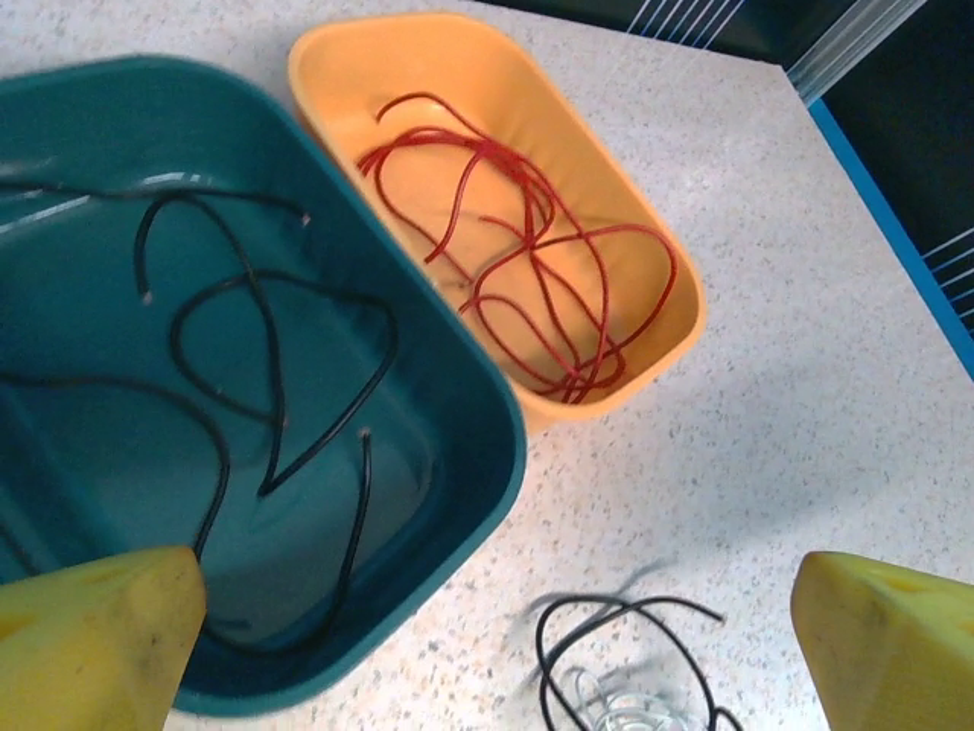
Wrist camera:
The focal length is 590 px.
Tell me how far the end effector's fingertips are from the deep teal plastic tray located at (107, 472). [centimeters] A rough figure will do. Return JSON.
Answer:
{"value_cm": 21}
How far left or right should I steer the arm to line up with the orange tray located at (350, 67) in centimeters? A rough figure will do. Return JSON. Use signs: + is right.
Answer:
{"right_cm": -8}
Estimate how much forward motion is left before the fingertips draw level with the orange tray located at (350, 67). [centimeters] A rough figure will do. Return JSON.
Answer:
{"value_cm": 30}
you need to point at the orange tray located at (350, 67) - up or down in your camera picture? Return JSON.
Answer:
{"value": "up"}
